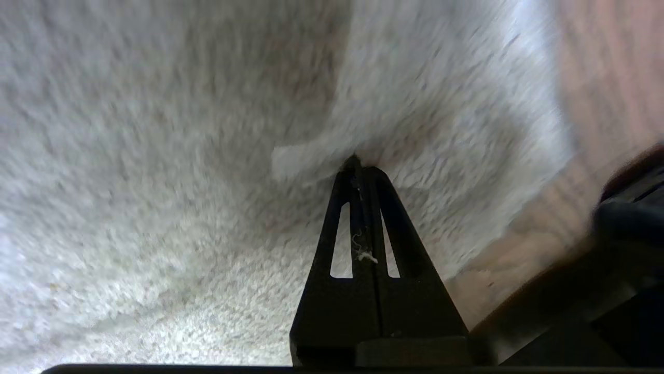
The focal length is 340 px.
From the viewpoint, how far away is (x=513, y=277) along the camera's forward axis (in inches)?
10.02

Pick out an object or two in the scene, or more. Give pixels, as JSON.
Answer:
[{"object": "rug", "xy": [156, 208]}]

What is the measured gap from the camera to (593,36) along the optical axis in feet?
0.46

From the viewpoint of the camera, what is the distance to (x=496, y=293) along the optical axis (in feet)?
0.86

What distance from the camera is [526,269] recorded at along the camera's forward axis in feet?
0.83

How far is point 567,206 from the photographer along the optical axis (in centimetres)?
21.2

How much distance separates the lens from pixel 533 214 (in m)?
0.21
